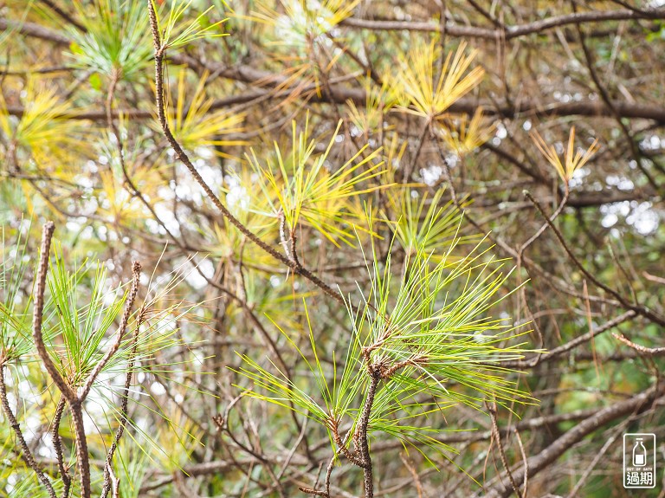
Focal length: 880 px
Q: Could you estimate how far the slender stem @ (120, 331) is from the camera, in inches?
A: 25.5in.
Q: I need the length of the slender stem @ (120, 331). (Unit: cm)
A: 11.0cm.
